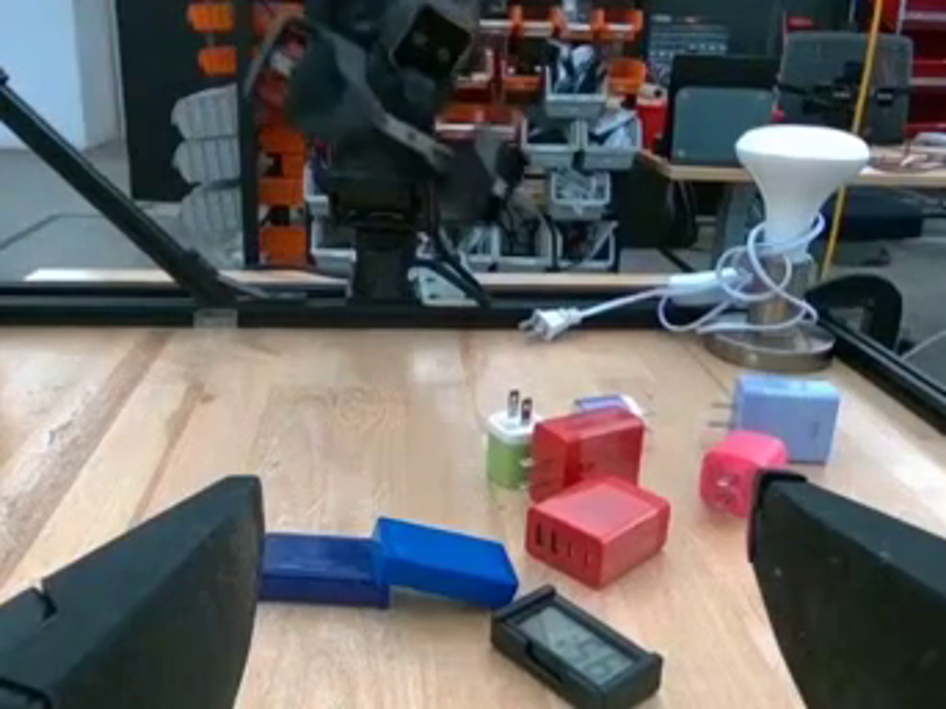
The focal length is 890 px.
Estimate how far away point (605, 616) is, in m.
0.390
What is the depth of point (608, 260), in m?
2.454
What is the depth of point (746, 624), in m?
0.385
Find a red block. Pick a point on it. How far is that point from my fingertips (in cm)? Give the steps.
Where the fingertips would meet: pixel (503, 513), depth ≈ 10.9 cm
Red block: pixel (594, 531), depth ≈ 40.6 cm
Forward = object depth - fingertip depth = 40.6 - 10.9 = 29.7 cm
Right of the fingertips ≈ 7.1 cm
Down from the fingertips ≈ 5.9 cm
Distance = √(forward² + right² + down²) = √(29.7² + 7.1² + 5.9²) = 31.1 cm
